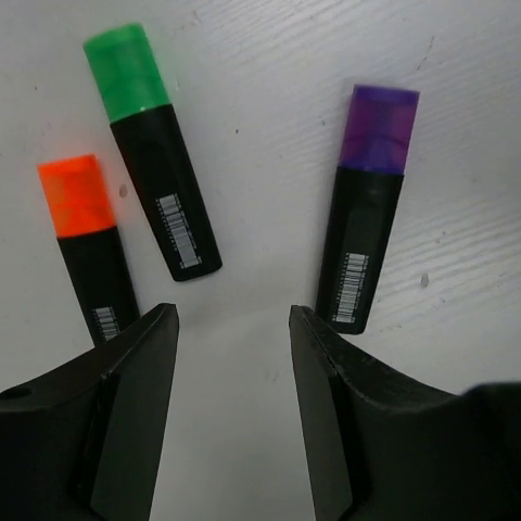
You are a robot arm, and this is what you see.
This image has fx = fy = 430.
is the orange highlighter seen at <88, 244> on the gripper's right side -> No.
How far forward must the end effector still travel before its fingertips draw even with the purple highlighter seen at <369, 207>? Round it. -> Roughly 5 cm.
For the purple highlighter seen at <369, 207>, what's the left/right correction for the gripper? Round it. -> 6 cm right.
